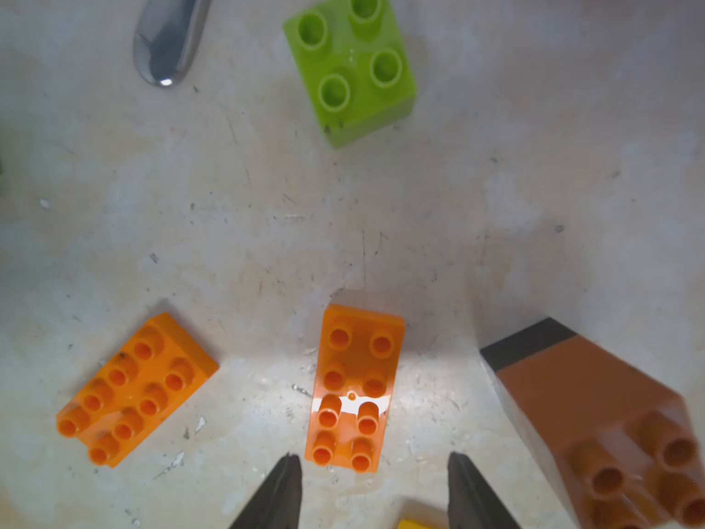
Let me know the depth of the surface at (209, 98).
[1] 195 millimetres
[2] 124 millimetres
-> 2
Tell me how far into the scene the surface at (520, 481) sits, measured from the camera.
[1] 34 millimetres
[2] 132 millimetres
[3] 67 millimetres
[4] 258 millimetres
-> 2
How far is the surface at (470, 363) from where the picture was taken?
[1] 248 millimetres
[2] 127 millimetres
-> 2
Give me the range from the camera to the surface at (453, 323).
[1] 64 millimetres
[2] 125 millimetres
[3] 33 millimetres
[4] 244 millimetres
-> 2
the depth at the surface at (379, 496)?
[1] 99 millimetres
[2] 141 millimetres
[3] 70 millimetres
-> 2
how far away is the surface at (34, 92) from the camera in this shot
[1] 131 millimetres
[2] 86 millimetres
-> 1
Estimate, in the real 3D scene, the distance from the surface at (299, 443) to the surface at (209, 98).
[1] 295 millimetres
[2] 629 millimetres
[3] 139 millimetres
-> 3
